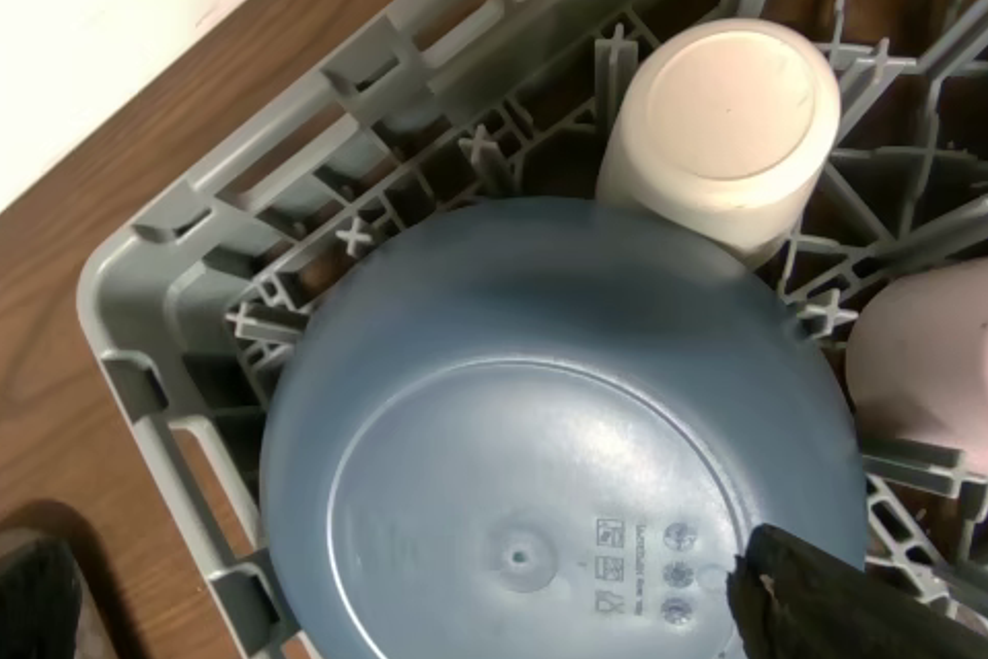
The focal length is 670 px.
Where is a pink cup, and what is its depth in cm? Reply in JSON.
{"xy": [978, 369], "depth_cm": 17.0}
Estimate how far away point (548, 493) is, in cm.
17.9
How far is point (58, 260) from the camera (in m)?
0.398
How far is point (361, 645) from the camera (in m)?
0.209
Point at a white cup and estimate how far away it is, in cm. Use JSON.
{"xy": [721, 122], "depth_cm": 18.3}
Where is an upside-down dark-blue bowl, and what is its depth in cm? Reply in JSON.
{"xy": [567, 495], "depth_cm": 17.7}
